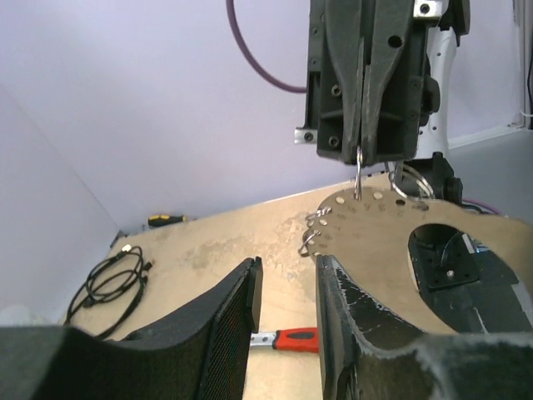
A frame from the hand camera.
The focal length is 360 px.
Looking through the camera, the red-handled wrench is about 48.8 centimeters away.
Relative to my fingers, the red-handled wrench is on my left.
